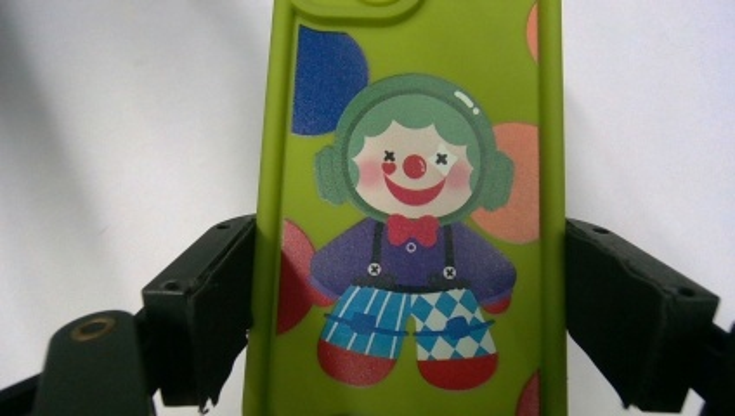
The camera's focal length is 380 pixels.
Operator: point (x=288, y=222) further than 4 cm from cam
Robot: Yep.
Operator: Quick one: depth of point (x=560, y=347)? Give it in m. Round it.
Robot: 0.08 m.
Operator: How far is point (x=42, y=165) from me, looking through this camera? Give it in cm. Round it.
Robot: 16 cm.
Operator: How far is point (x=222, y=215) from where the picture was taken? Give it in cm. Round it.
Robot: 16 cm.
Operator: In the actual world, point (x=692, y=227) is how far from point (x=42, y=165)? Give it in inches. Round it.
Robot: 11 in.
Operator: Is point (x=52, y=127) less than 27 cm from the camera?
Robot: Yep.
